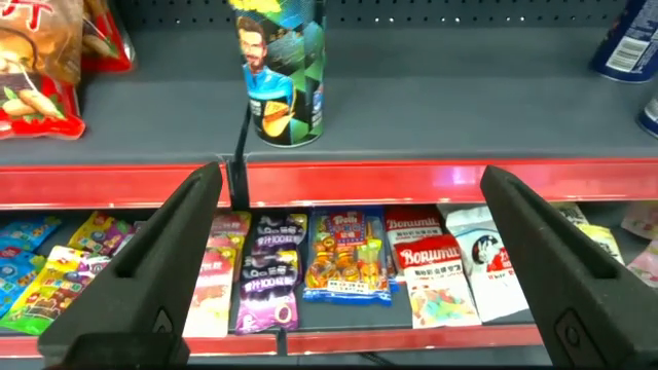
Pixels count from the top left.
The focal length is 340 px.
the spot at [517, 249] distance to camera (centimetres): 10.5
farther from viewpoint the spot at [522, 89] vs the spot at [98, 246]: spot at [98, 246]
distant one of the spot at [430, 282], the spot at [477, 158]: spot at [430, 282]
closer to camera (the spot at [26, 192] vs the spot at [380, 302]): spot at [26, 192]
